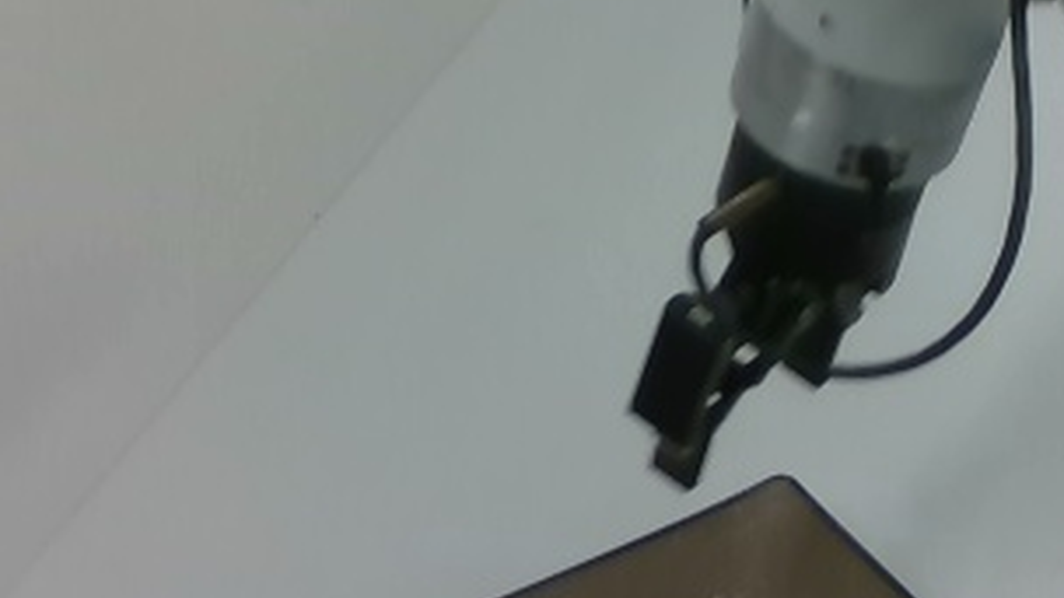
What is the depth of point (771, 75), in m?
0.738
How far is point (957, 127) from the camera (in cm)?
74.5
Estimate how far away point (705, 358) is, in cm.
78.4
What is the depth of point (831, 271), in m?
0.784
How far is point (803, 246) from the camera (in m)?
0.777
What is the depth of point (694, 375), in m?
0.791
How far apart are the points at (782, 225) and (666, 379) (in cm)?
7.5
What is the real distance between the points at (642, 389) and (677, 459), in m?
0.045
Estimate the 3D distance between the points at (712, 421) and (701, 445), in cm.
1.7
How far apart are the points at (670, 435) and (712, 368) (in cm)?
3.6
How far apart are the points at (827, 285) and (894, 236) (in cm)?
3.0
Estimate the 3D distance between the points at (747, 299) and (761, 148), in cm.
6.3
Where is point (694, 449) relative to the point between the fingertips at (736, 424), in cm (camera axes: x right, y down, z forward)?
-2.0, 0.6, -5.2
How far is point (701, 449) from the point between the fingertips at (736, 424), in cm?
5.8
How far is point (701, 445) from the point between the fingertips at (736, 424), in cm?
5.8
